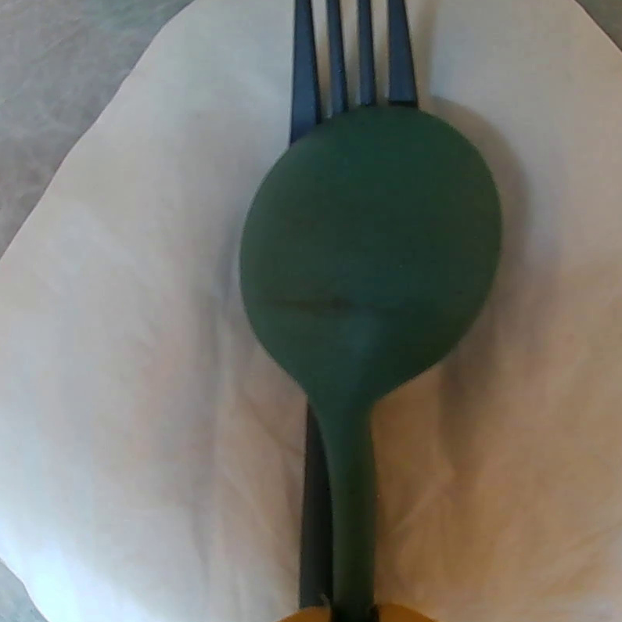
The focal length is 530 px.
Question: Suppose the wrist-camera picture is spun 180 degrees. Of the spoon located at 371,249 or the fork located at 336,48, which ends up closer to the image's top?
Answer: the spoon

Question: A person stands in front of the camera, facing it. Which of their hands, left or right, is nearer to the paper napkin located at 618,389?
Answer: left

